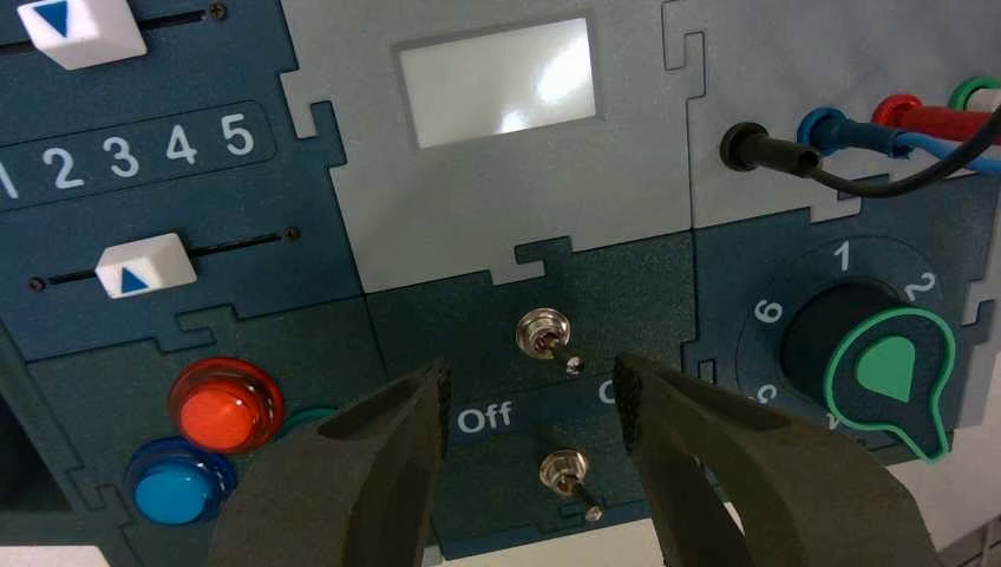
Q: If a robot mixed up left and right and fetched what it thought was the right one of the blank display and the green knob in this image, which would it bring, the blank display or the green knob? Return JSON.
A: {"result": "the blank display"}
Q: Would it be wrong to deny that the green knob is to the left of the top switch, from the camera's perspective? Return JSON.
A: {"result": "no"}
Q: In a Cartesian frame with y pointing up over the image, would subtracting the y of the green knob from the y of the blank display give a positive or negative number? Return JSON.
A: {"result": "positive"}
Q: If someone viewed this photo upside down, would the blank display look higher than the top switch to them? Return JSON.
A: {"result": "no"}
